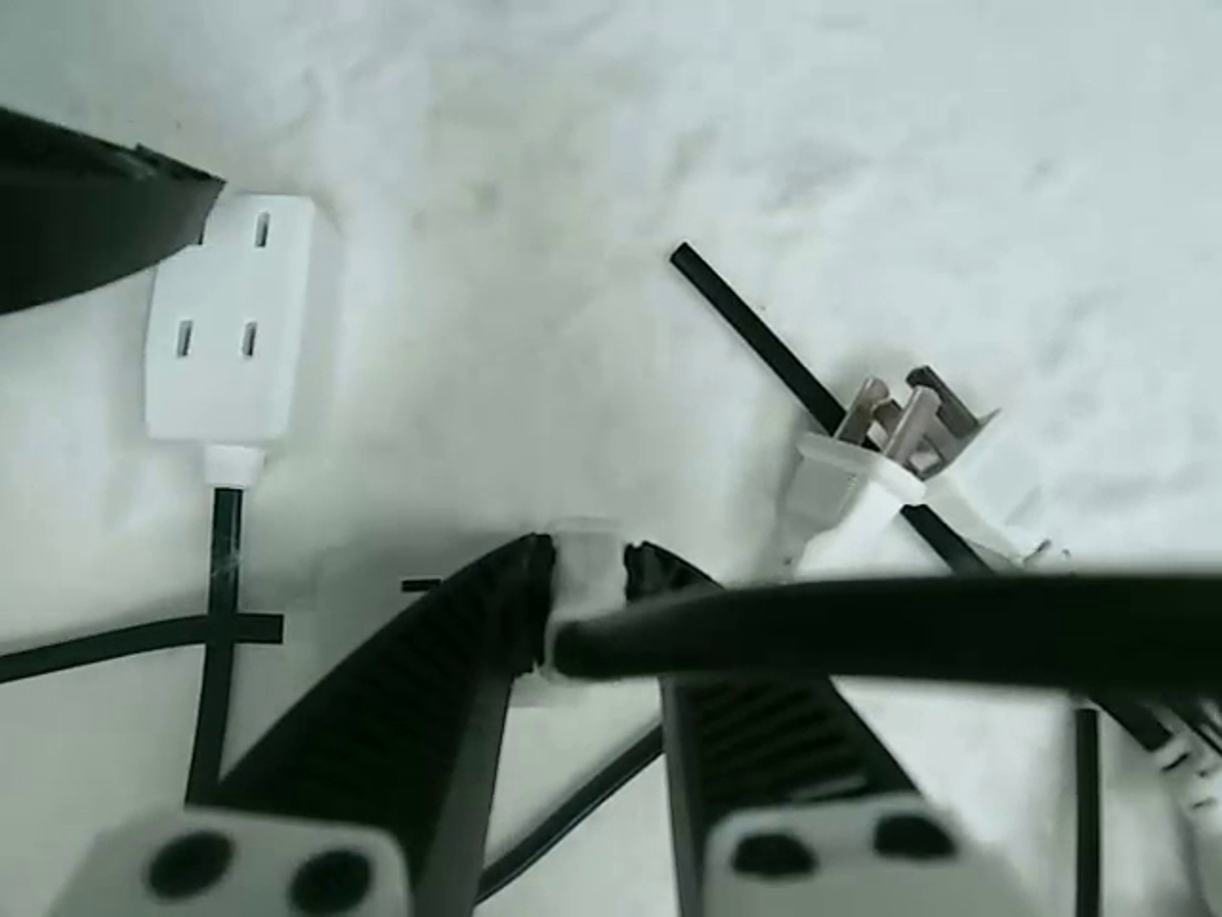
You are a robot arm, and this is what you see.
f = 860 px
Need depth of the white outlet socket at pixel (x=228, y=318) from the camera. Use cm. 16.1 centimeters
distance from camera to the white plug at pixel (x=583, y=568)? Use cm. 13.0 centimeters
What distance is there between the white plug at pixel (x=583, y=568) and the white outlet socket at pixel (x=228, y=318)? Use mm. 86 millimeters
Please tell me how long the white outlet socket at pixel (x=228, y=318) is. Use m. 0.048 meters
